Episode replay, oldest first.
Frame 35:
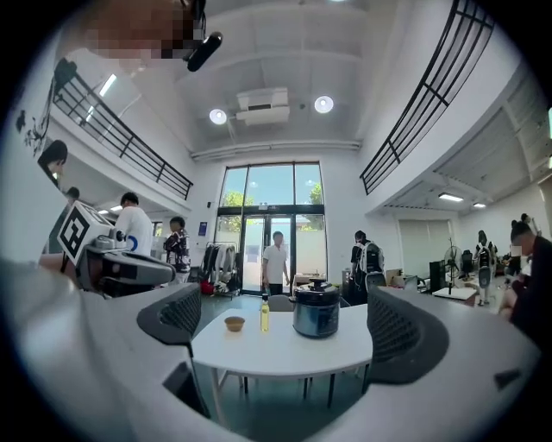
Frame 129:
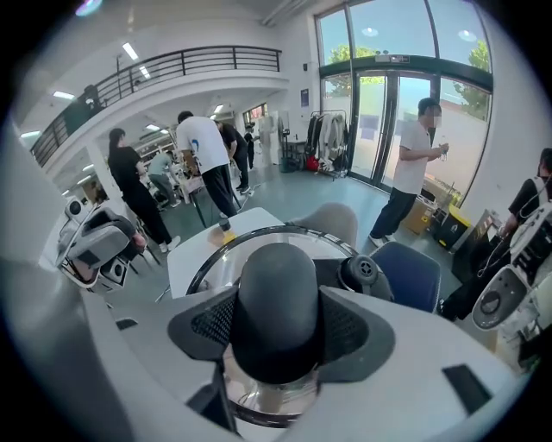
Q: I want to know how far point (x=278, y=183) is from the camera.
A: 10.8ft.
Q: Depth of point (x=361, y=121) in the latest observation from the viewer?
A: 7.8ft.
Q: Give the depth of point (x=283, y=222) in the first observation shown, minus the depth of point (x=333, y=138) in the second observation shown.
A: 5.9ft.
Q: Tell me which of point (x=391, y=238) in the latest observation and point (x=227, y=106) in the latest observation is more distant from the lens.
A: Point (x=227, y=106) in the latest observation.
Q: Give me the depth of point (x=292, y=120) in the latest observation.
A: 12.6ft.
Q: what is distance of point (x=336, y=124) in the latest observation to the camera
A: 8.0ft.
